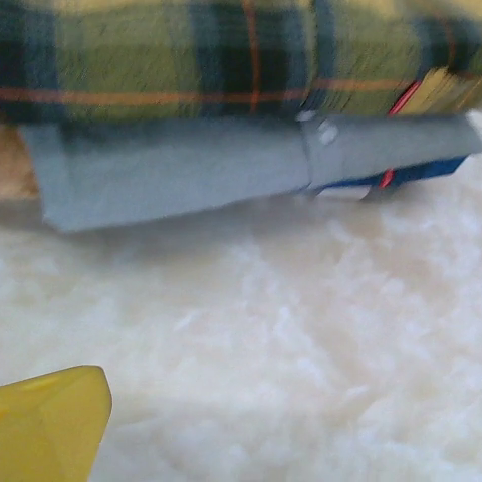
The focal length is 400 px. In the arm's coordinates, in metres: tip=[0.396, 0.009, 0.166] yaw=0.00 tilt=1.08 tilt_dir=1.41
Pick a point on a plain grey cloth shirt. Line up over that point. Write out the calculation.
Plain grey cloth shirt: pixel (178, 176)
Spot straight below the gripper: (221, 456)
Gap right in the image ≈ -0.048 m
Gap up in the image ≈ 0.112 m
Image right, in the arm's axes = (cos(yaw), sin(yaw)) = (cos(0.00), sin(0.00)) = (1.000, 0.000)
Image up, in the arm's axes = (-sin(yaw), cos(yaw)) = (0.000, 1.000)
Move = gap right × image right + gap up × image up = -0.048 × (1.000, 0.000) + 0.112 × (0.000, 1.000) = (-0.048, 0.112) m
Target = tip + move = (0.396, 0.009) + (-0.048, 0.112) = (0.348, 0.121) m
Length of the move = √((-0.048)² + 0.112²) = 0.122 m
Lined up before moving (within 0.02 m)? 0.122 ≥ 0.02, so no
